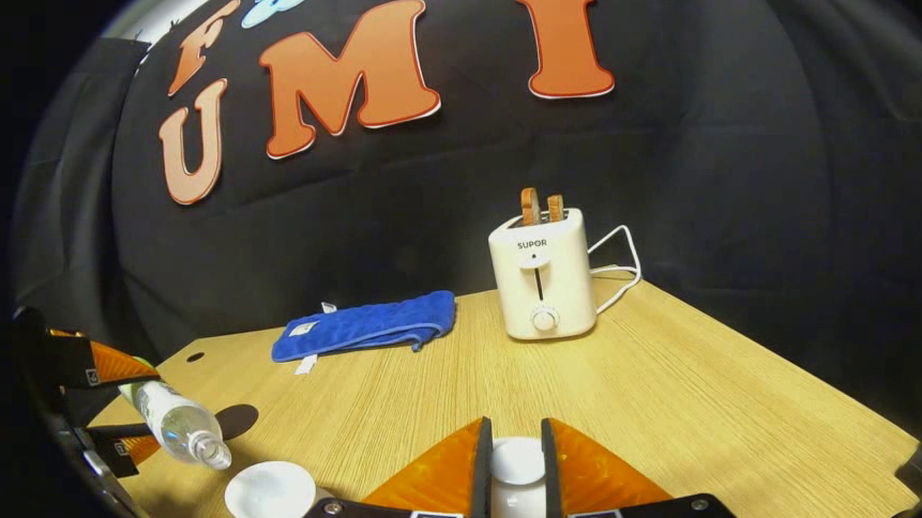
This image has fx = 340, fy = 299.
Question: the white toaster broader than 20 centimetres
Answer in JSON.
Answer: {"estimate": false}

